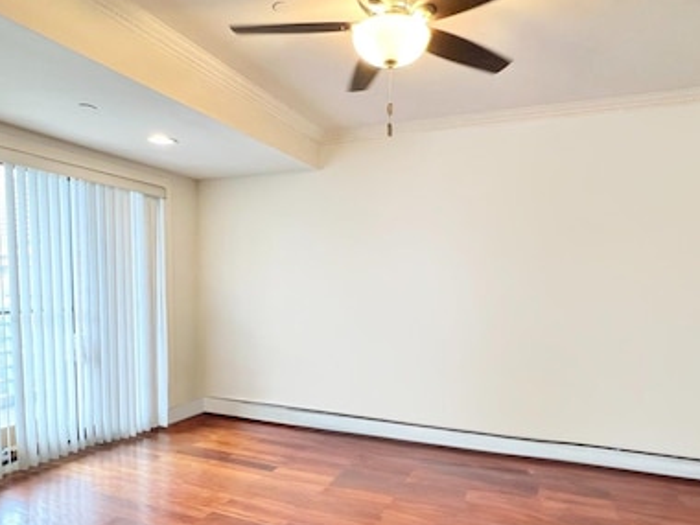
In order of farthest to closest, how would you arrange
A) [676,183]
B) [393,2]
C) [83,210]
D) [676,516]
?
[83,210]
[676,183]
[676,516]
[393,2]

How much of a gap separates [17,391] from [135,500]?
1198 millimetres

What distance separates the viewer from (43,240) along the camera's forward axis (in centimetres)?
334

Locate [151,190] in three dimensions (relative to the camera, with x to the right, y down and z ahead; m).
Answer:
(-1.74, -0.59, 4.21)

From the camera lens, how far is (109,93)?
8.50 ft

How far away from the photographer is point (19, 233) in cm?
321

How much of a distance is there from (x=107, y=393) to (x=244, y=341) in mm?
1247

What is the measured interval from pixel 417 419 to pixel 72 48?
3.23m

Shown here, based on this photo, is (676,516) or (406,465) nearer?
(676,516)

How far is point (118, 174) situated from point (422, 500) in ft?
11.2

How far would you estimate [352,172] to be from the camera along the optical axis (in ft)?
13.4

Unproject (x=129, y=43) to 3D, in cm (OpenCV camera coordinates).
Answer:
(-106, -104, 243)

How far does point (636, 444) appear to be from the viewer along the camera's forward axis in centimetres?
300

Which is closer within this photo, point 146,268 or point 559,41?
point 559,41

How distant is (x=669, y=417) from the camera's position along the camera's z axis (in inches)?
116

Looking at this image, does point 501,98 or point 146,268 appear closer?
point 501,98

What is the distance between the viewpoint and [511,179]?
11.5ft

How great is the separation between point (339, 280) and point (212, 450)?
1.76 meters

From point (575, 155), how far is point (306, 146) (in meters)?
2.10

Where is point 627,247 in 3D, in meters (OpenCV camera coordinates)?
(1.97, -0.08, 3.15)

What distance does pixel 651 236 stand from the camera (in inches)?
122

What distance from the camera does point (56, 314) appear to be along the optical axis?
3381 millimetres

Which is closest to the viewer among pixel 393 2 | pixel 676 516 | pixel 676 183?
pixel 393 2
